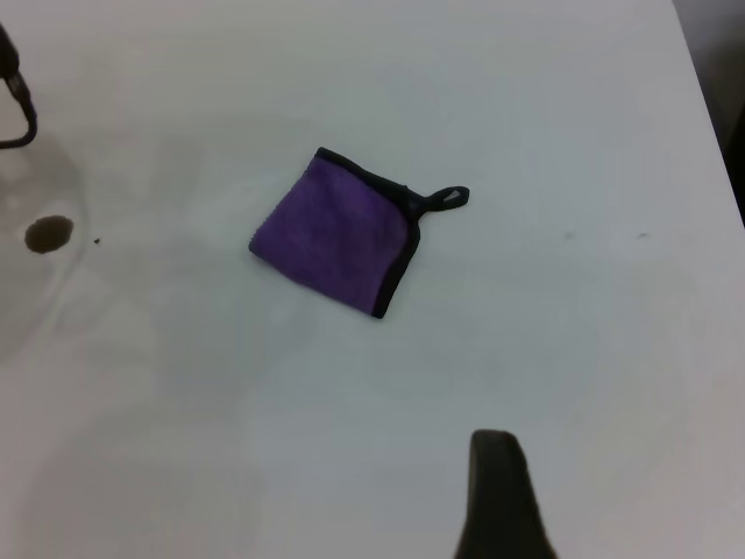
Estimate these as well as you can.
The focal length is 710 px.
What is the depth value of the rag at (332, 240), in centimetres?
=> Roughly 55 centimetres.
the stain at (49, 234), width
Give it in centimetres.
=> I'd estimate 4 centimetres.
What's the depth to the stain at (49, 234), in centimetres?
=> Estimated at 55 centimetres.
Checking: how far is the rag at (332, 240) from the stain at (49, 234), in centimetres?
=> About 22 centimetres.
